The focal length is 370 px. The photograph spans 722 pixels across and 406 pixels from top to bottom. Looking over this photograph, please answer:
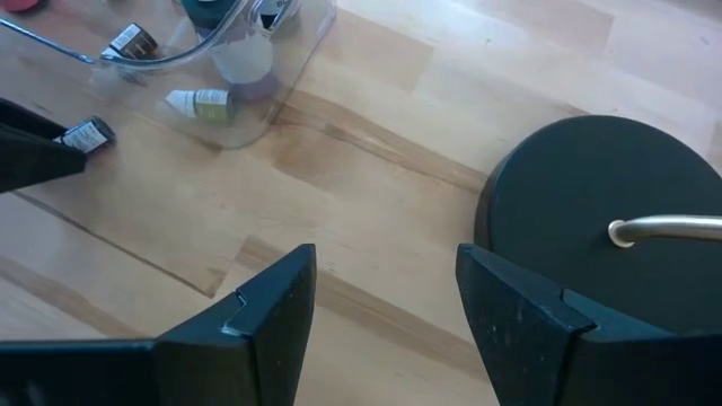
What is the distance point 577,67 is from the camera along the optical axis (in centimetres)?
26.4

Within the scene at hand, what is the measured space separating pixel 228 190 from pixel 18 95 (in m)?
0.164

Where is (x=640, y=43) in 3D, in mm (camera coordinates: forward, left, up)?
(270, -208, 119)

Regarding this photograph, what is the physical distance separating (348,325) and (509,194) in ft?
0.394

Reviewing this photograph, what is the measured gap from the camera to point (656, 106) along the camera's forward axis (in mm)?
256

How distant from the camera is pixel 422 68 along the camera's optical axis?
0.856ft

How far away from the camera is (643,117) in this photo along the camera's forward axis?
0.833 feet

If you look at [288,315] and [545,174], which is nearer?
[288,315]

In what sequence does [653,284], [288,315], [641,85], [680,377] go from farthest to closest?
1. [641,85]
2. [653,284]
3. [288,315]
4. [680,377]

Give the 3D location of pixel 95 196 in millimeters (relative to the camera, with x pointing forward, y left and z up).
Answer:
(231, 168, 4)

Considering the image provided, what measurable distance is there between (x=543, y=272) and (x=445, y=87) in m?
0.138

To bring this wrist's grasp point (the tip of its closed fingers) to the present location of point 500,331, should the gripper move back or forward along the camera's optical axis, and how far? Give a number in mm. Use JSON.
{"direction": "back", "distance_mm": 29}

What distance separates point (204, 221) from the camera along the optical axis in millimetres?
229

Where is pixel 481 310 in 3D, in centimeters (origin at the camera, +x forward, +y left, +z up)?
(8.9, -2.9, -2.6)

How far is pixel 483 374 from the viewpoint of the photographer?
20.8 cm

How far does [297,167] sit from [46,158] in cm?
13.6

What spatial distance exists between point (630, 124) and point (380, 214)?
0.163 meters

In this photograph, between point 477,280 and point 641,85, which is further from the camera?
point 641,85

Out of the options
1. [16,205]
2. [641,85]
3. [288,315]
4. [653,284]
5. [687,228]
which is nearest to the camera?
[288,315]

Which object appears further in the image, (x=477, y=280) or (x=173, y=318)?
(x=173, y=318)

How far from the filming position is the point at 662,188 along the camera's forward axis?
0.213 meters

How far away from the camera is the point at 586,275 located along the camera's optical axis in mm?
199

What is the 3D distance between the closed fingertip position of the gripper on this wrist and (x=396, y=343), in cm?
12.0

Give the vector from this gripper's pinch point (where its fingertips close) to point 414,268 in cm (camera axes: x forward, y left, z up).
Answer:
(11.4, -2.3, -2.1)

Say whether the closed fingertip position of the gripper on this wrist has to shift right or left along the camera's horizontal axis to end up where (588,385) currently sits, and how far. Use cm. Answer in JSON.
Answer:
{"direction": "right", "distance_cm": 2.4}

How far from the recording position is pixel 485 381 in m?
0.207

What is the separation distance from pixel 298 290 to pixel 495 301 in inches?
1.76
